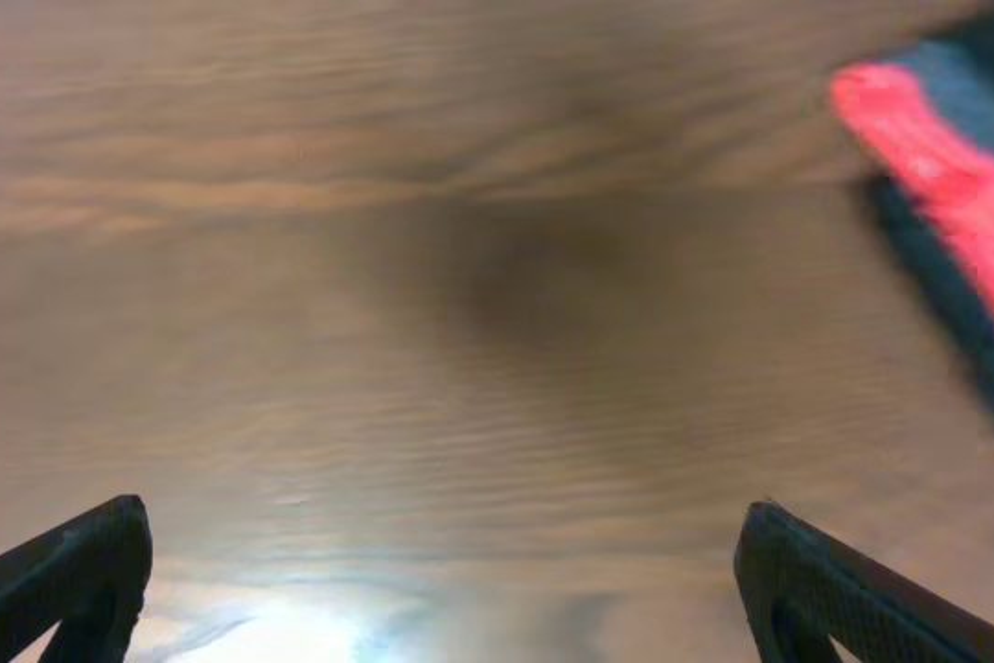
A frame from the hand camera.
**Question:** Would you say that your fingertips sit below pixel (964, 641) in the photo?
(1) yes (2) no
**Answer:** 2

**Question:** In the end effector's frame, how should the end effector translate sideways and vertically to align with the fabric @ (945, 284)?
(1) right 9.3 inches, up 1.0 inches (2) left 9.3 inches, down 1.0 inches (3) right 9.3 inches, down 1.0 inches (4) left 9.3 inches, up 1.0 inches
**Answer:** 3

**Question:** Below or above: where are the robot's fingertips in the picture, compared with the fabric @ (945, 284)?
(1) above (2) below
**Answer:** 2

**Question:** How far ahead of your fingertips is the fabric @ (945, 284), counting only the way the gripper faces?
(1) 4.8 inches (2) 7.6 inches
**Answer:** 2

